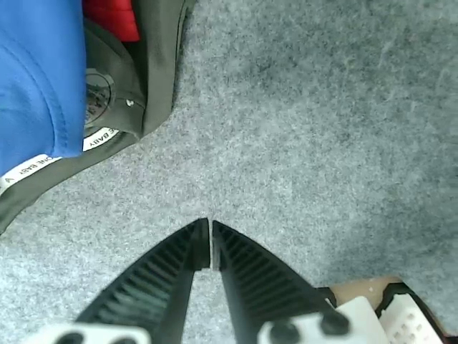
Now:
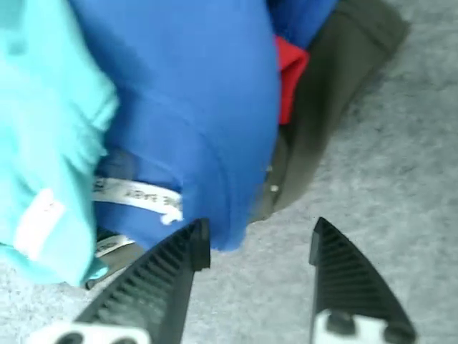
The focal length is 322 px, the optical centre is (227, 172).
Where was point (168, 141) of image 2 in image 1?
out of view
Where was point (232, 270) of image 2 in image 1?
[131, 199]
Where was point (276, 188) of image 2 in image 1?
[132, 103]
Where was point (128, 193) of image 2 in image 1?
out of view
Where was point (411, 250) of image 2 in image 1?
[286, 147]
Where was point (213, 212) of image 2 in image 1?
[31, 118]
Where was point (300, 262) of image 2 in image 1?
[191, 179]
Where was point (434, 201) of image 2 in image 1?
[296, 95]
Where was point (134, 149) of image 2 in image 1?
out of view
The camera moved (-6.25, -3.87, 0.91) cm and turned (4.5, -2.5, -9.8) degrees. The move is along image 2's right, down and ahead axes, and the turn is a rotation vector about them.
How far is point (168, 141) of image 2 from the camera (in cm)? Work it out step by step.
Same point in image 1: out of view, so can't triangulate
Estimated depth ~ 11.6 cm
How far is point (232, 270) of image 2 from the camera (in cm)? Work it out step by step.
Same point in image 1: (131, 199)
Lens distortion: small
Without the rotation = (131, 199) rotated by (-4.5, 2.5, 9.8) degrees = (140, 209)
Parallax in x = 140 - 232 = -92 px
Pixels from centre = 140 - 227 = -87 px
Depth = (focal length * move right - pixels from centre * move ahead) / parallax = (322 * (-6.25) - (-87) * 0.91) / (-92) = (-2012.5 - (-79.17)) / (-92) = -1933.33 / (-92) = 21.0 cm
